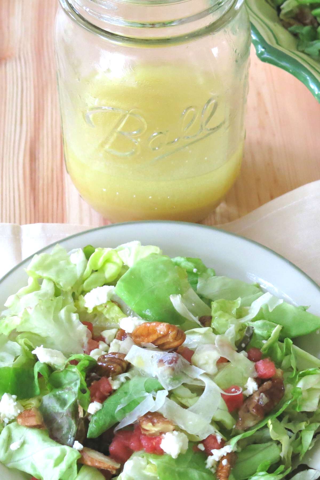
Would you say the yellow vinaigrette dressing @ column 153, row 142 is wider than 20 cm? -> no
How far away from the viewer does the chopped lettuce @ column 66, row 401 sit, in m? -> ~0.350 m
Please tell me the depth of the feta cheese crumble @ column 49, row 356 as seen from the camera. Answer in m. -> ~0.359 m
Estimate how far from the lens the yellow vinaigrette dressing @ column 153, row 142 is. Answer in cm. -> ~40.3 cm
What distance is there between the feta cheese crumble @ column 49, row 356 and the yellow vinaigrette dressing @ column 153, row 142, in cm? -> ~11.5 cm
